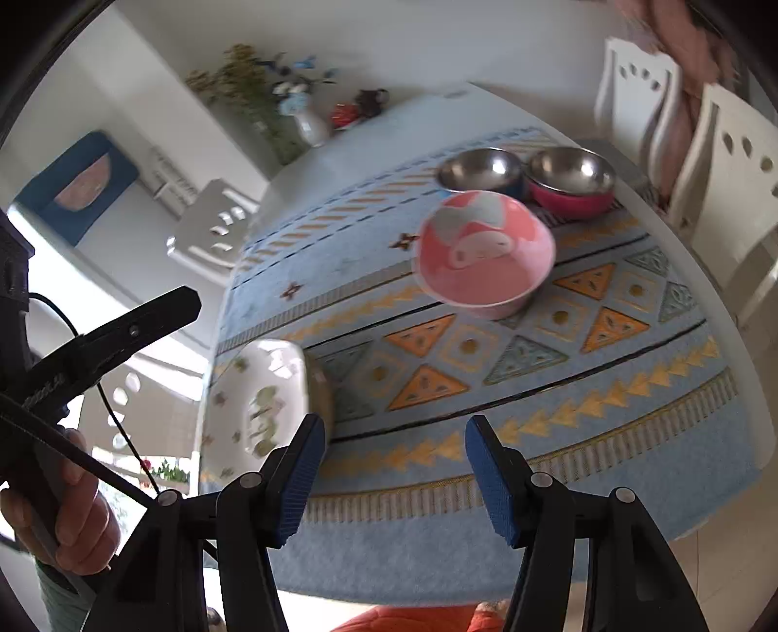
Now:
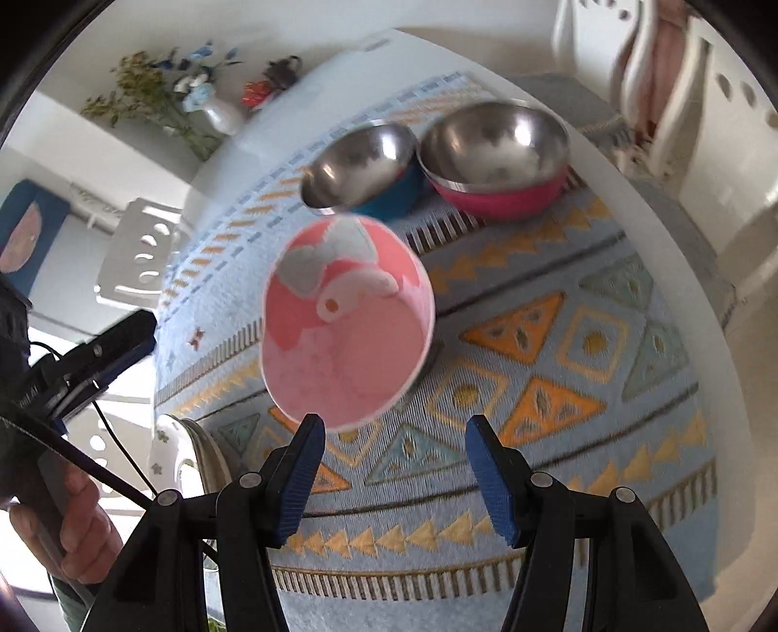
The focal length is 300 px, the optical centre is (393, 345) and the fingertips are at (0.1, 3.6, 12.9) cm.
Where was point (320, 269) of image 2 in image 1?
[461, 226]
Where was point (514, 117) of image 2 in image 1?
[582, 159]
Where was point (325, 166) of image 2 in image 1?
[456, 167]
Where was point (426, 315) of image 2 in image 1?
[540, 261]
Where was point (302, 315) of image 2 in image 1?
[441, 256]
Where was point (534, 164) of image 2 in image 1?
[593, 187]
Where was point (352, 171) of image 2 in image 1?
[474, 175]
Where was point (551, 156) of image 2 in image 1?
[604, 183]
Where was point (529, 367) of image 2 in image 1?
[599, 302]
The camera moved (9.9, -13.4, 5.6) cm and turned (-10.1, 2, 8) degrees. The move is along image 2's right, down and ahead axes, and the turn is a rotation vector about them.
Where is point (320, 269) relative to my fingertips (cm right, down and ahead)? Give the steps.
In image 1: (461, 226)
Lens distortion: too large to triangulate
Depth ≈ 23.0 cm
Right of the camera ≈ -5.8 cm
Down from the camera ≈ -6.1 cm
Offset = (right, down, depth) − fingertips = (-5.8, -6.1, 23.0) − (0.1, 3.6, 12.9) = (-5.9, -9.7, 10.1) cm
Between the fingers? no
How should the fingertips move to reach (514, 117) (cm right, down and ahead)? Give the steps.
In image 1: (582, 159)
Lens distortion: too large to triangulate
Depth ≈ 17.9 cm
Right of the camera ≈ 10.0 cm
Down from the camera ≈ -18.9 cm
Offset = (right, down, depth) − fingertips = (10.0, -18.9, 17.9) − (0.1, 3.6, 12.9) = (9.9, -22.5, 5.0) cm
Between the fingers? no
